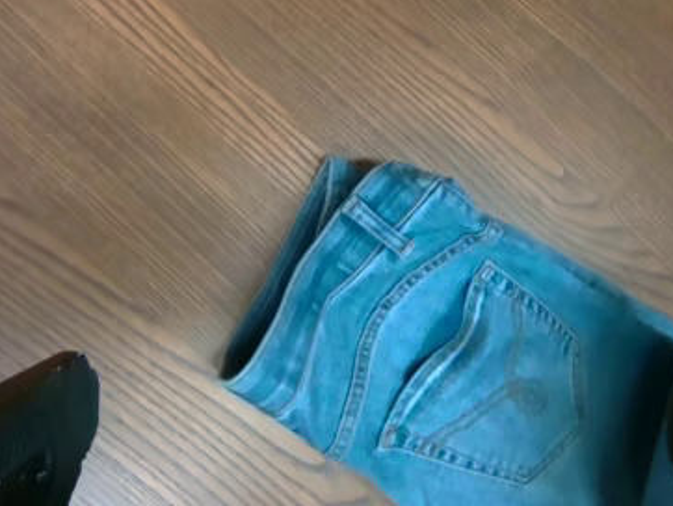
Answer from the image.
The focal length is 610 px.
**Question:** The stitched back pocket gets reached by a sideways scan starting at the image centre if the scan goes which way, right or left?
**Answer:** right

**Question:** Should someone push the stitched back pocket leftward, as the camera sees it, to bring it within the gripper's reach?
**Answer:** yes

